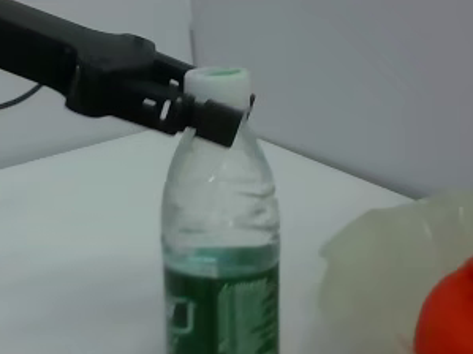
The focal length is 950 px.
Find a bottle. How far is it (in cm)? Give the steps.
Pixel: (220, 209)
Endpoints: (165, 278), (277, 278)
Apparent size = 277 - 165 = 112 px
Real size ≈ 5.8 cm
Depth = focal length * real size / apparent size = 950 * 5.8 / 112 = 49.2 cm
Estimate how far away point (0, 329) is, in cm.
64.7
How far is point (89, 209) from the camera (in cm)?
83.3
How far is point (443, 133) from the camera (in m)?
0.728
